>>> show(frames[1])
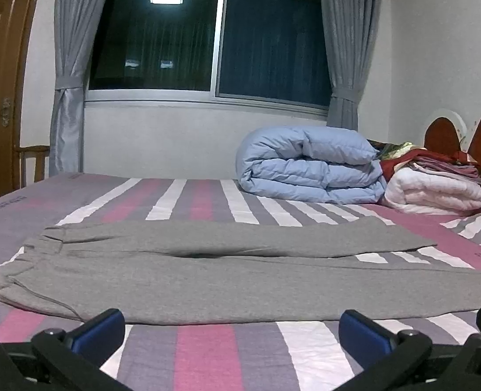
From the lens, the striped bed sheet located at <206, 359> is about 0.25 meters away.
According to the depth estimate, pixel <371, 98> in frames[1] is 2.07 meters from the camera.
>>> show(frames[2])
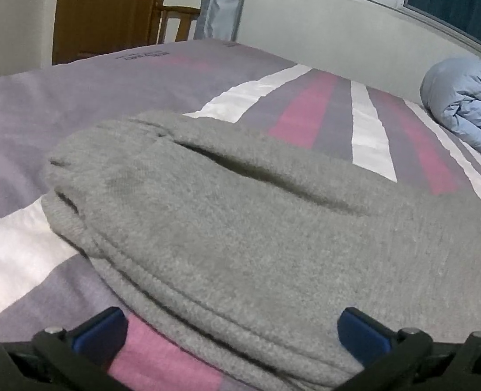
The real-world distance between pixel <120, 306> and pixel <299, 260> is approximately 0.09 meters.
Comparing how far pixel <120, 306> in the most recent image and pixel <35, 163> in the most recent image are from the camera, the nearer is pixel <120, 306> in the most recent image.
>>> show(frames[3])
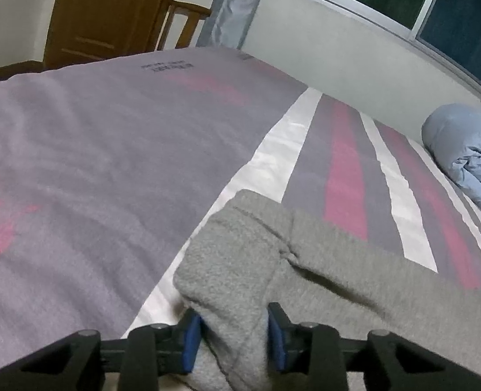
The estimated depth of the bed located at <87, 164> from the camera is 0.25 meters.
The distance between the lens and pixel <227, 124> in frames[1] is 1.96 meters.
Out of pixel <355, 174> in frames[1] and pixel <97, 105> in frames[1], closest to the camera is pixel <355, 174> in frames[1].
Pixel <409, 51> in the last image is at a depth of 1.41 meters.
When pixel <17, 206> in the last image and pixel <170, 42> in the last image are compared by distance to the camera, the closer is pixel <17, 206> in the last image.
